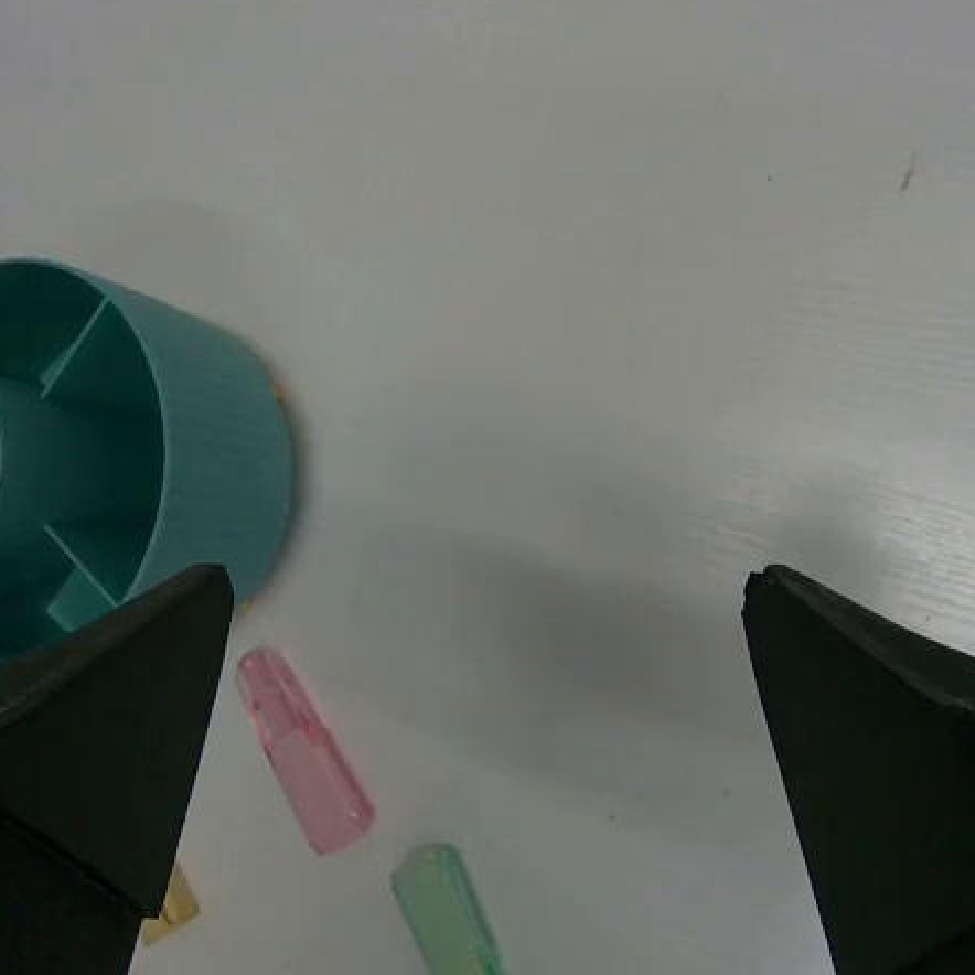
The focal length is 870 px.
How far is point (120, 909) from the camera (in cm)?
10.4
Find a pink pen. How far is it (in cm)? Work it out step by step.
Pixel: (331, 804)
Edges: (253, 650), (349, 841)
Apparent size = sqrt((349 - 253)^2 + (841 - 650)^2) = 214 px
Real size: about 8.4 cm
Depth = focal length * real size / apparent size = 870 * 8.4 / 214 = 34.1 cm
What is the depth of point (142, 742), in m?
0.112
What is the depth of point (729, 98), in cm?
31.5
